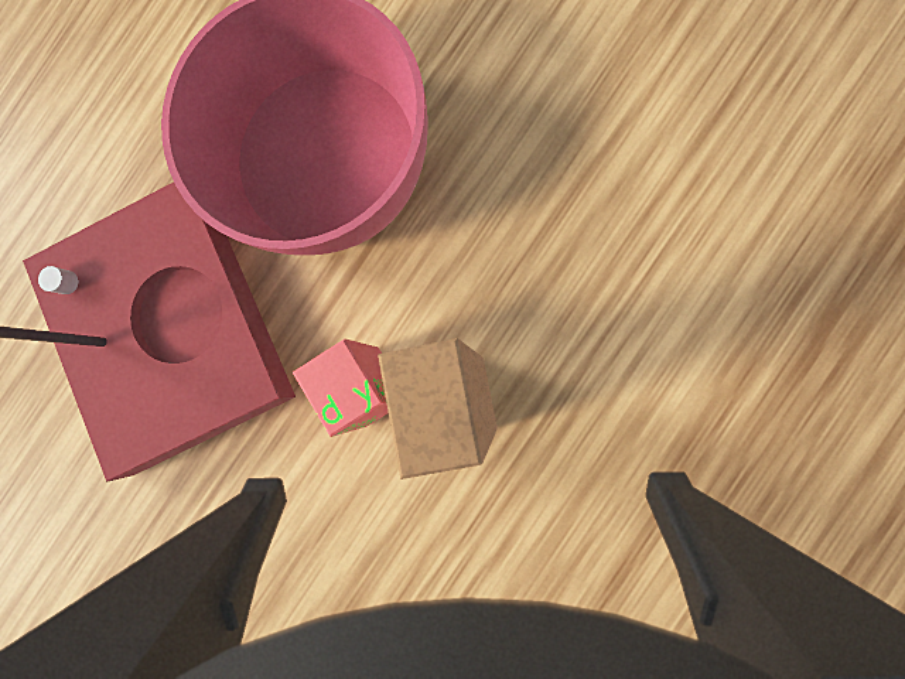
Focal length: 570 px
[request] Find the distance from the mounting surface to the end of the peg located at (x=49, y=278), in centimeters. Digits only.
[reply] 1.0
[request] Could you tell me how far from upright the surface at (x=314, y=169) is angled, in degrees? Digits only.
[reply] 90
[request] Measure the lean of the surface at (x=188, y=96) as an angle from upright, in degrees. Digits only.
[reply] 5
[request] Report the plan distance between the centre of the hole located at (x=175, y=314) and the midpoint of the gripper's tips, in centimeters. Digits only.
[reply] 14.7
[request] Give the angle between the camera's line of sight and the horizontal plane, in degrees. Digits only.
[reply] 82
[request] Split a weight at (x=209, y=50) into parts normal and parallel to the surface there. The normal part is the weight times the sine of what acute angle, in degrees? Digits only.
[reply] 4
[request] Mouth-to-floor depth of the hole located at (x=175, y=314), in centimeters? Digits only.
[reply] 0.6
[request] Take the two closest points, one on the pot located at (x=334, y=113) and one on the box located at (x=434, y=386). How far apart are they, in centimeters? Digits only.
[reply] 5.6
